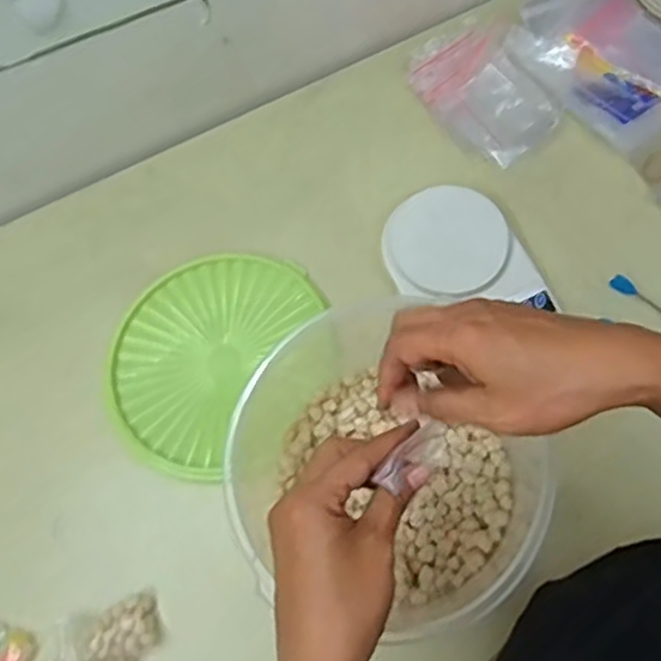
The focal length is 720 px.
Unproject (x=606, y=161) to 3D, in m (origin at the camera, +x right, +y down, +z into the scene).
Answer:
(0.299, -0.182, 0.733)

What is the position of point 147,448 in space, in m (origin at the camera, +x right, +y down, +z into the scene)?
(-0.158, 0.099, 0.693)

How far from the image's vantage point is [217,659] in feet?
2.15

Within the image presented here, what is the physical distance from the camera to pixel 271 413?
703mm

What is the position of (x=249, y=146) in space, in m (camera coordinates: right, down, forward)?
(-0.086, -0.200, 0.772)

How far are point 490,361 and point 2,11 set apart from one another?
466 millimetres

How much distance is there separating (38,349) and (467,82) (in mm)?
517

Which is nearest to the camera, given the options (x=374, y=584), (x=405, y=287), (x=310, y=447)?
(x=374, y=584)

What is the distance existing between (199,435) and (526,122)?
17.50 inches

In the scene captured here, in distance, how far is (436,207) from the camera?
709 mm

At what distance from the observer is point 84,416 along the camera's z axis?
2.435 ft

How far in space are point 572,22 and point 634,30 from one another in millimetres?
77

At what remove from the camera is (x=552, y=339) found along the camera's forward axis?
35.9 centimetres

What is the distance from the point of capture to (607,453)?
2.042 ft

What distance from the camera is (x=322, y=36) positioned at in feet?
2.40

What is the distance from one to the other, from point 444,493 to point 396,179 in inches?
13.28

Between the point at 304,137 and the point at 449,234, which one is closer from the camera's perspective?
the point at 449,234

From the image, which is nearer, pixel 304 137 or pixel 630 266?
pixel 630 266

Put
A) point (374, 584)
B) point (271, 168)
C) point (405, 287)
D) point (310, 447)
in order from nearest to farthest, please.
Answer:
point (374, 584) < point (310, 447) < point (405, 287) < point (271, 168)

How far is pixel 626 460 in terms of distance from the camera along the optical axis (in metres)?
0.62

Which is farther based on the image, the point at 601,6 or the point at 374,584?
the point at 601,6

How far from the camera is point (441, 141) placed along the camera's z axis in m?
0.76

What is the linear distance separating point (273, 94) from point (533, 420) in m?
0.52
